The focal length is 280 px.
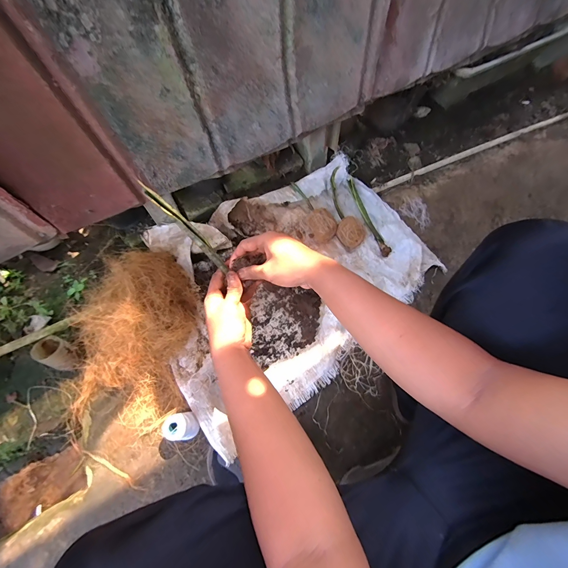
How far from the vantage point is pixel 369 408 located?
69.0 centimetres

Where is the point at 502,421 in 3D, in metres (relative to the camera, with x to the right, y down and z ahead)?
(0.227, 0.142, 0.291)

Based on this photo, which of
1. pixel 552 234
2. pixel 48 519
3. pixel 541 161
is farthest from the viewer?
pixel 541 161

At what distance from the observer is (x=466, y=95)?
3.357 feet

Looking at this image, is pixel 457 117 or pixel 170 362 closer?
pixel 170 362

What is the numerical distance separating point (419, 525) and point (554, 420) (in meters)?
0.20

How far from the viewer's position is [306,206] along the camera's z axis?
0.91 m

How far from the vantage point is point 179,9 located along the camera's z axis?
423 mm

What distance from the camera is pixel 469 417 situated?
318mm

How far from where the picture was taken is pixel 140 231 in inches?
32.55

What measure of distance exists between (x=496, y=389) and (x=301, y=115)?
65.6 centimetres

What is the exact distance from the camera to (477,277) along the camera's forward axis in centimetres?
35.6

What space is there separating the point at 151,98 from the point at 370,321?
1.753 feet

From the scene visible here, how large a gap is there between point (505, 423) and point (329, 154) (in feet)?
2.85

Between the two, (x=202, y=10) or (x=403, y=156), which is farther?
(x=403, y=156)

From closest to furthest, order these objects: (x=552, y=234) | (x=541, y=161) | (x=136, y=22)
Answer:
(x=552, y=234)
(x=136, y=22)
(x=541, y=161)

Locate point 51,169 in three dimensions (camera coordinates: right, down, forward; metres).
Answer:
(-0.422, -0.208, 0.509)

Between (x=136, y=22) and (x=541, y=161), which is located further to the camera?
(x=541, y=161)

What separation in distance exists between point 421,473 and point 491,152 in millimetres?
1090

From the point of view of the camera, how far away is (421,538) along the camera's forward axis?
32.5 cm

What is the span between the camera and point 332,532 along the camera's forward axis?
0.28m

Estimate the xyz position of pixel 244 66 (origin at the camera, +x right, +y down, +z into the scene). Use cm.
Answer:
(-7.6, -41.5, 53.5)

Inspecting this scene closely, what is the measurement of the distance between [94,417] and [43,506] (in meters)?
0.29
